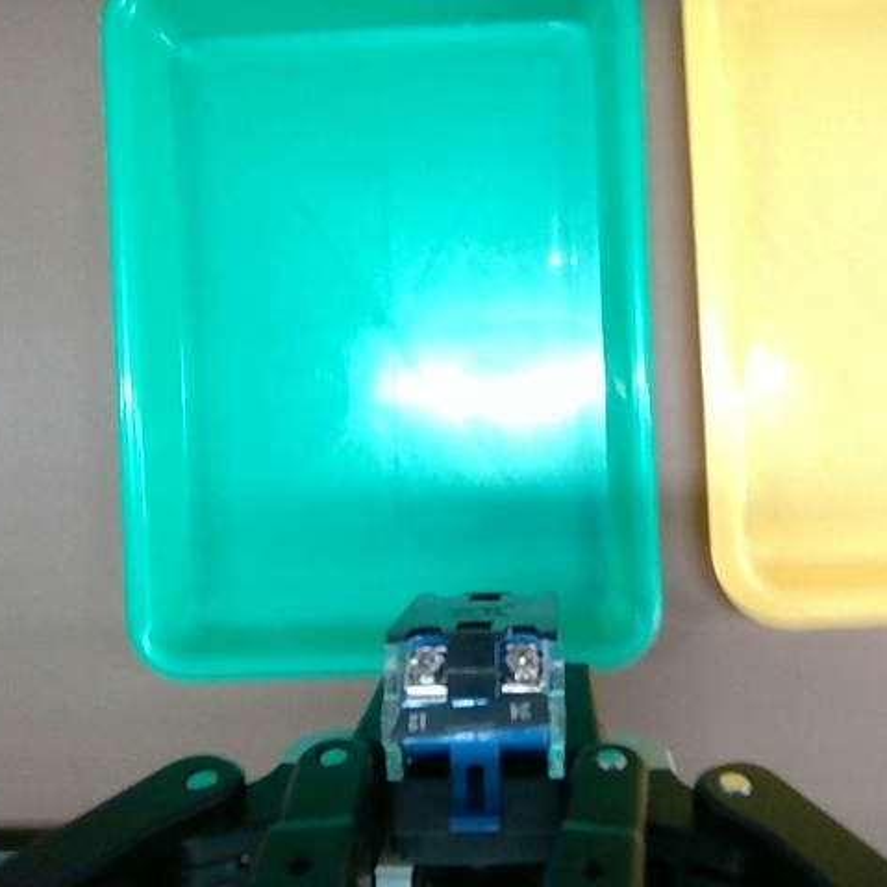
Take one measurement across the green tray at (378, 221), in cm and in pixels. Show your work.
True span ≈ 24.9 cm
Edges: (120, 341), (649, 322)
Apparent span = √((649 − 120)² + (341 − 322)²) = 529 px
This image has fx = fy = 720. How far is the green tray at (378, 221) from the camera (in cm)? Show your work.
Distance = focal length × true span ÷ apparent span = 720 × 24.9 ÷ 529 = 33.9 cm
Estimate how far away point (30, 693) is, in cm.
36.2
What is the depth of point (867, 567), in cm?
34.8
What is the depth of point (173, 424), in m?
0.353
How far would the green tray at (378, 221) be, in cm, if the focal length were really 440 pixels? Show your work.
Distance = focal length × true span ÷ apparent span = 440 × 24.9 ÷ 529 = 20.7 cm
